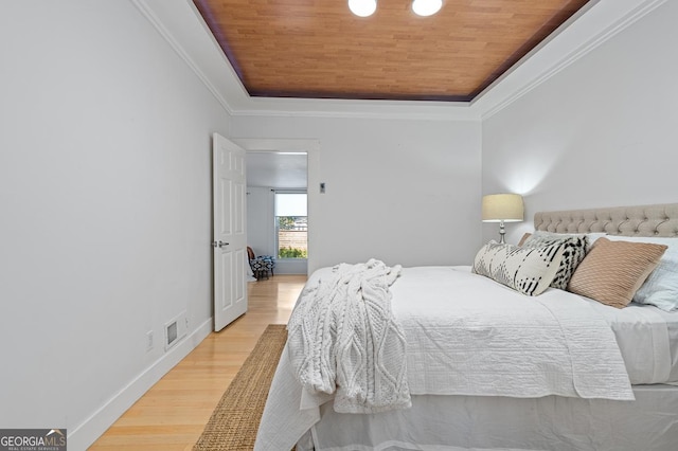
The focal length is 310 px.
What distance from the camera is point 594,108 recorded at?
7.53ft

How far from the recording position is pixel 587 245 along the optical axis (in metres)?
1.82

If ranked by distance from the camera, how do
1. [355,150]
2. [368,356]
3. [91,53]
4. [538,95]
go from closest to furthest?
[368,356] < [91,53] < [538,95] < [355,150]

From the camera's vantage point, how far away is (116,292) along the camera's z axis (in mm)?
1711

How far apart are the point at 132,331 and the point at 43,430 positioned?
2.04ft

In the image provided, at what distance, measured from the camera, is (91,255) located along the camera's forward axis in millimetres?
1540

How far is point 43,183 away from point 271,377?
1698mm

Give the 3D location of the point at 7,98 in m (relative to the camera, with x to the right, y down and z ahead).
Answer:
(-1.23, -0.47, 1.14)

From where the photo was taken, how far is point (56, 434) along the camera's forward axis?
4.31 feet

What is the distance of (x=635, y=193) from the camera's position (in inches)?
79.0

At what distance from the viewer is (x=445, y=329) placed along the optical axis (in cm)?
136

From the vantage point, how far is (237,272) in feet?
11.5

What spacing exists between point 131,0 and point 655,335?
324cm

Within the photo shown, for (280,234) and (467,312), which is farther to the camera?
(280,234)

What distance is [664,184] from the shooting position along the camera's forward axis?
72.5 inches

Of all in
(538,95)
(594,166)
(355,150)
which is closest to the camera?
(594,166)

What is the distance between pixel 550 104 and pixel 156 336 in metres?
3.69

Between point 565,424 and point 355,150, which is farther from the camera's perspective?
point 355,150

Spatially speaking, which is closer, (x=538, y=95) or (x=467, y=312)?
(x=467, y=312)

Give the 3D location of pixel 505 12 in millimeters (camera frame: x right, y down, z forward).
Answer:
(1186, -1518, 2184)

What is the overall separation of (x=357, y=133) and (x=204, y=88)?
5.77 ft

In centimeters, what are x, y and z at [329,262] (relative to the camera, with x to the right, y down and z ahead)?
(-11, 45, 382)

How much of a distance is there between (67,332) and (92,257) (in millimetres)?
361
